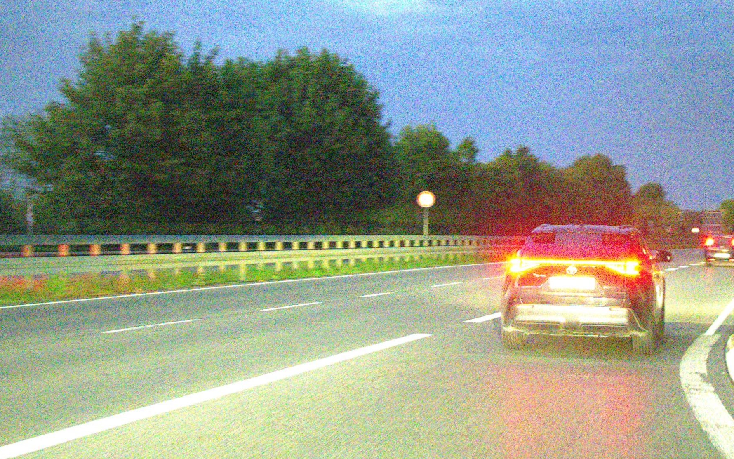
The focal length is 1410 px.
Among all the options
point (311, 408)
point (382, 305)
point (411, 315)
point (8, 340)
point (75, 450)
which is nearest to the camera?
point (75, 450)

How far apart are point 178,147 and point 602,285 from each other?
56.3 metres

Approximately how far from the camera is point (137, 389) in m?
12.3

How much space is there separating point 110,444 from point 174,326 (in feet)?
31.4

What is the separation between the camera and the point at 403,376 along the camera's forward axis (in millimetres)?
13980

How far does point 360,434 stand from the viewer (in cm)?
998

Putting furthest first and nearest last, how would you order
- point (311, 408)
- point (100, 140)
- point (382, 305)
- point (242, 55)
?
point (242, 55) > point (100, 140) > point (382, 305) > point (311, 408)

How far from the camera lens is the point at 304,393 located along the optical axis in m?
12.5

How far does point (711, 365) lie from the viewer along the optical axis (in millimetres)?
15729

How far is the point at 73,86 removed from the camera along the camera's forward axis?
73036mm

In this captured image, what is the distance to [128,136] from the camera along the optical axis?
68.4 meters

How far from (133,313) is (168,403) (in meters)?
9.94

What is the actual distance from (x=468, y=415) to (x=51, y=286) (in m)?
15.7

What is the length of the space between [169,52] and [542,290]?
5852cm

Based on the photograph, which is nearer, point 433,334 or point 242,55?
point 433,334

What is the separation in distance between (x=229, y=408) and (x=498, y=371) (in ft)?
13.5

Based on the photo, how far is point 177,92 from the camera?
69.6 meters

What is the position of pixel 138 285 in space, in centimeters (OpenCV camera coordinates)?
(-461, 114, 2849)

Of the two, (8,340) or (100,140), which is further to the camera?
(100,140)

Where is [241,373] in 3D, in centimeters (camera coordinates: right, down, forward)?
(-121, 139, 1371)

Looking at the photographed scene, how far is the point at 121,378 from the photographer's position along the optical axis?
43.1 ft

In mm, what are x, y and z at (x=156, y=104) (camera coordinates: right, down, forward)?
(-10091, -5921, 67521)
